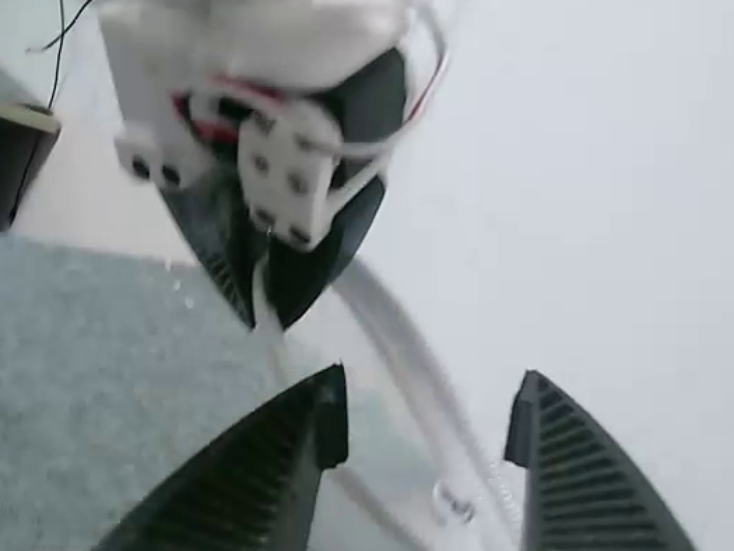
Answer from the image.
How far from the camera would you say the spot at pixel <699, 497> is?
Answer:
38.8 centimeters
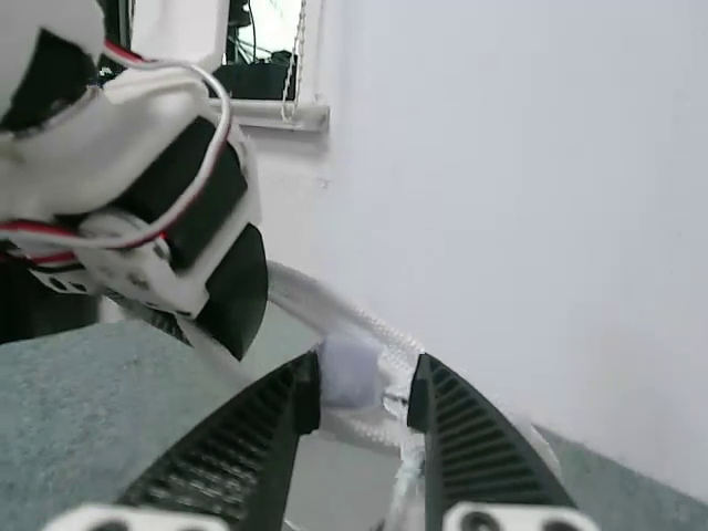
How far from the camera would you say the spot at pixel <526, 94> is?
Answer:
41.3 centimeters
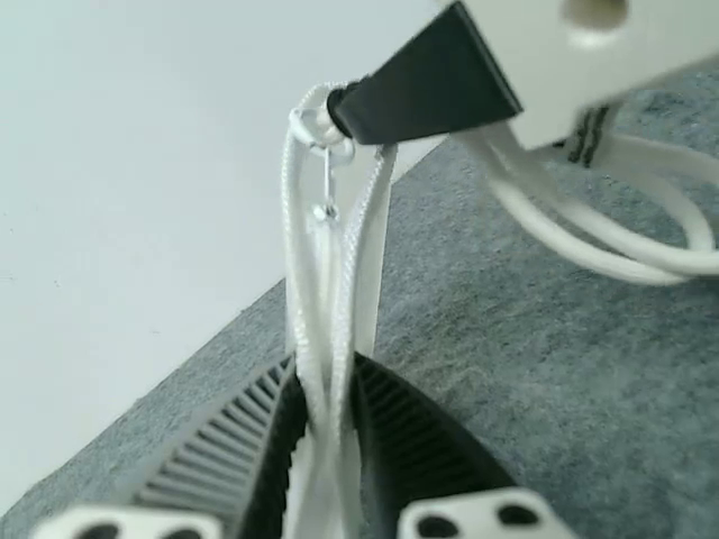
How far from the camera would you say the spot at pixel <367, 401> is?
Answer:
10.6 centimeters
